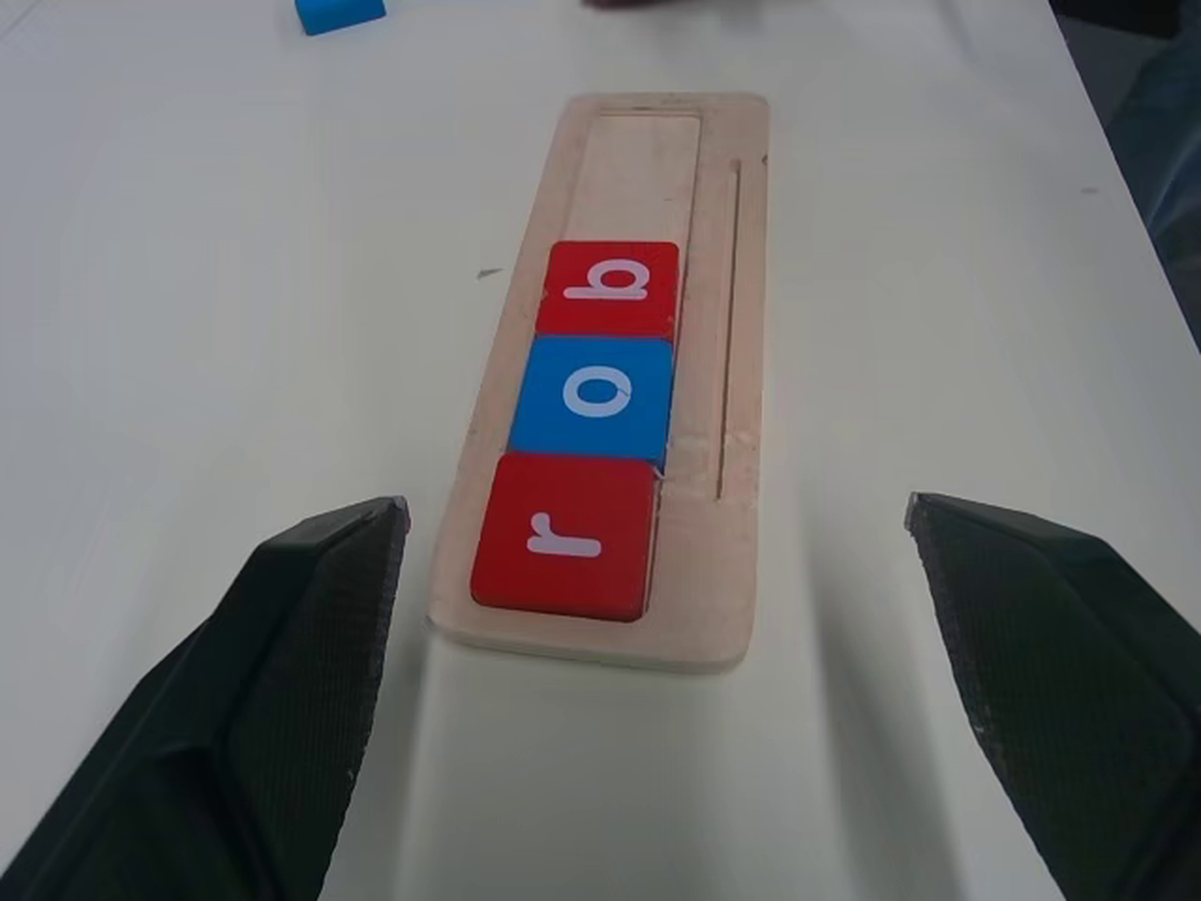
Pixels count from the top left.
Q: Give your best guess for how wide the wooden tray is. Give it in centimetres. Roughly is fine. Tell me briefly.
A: To grasp the wooden tray, the gripper must open about 6 centimeters.
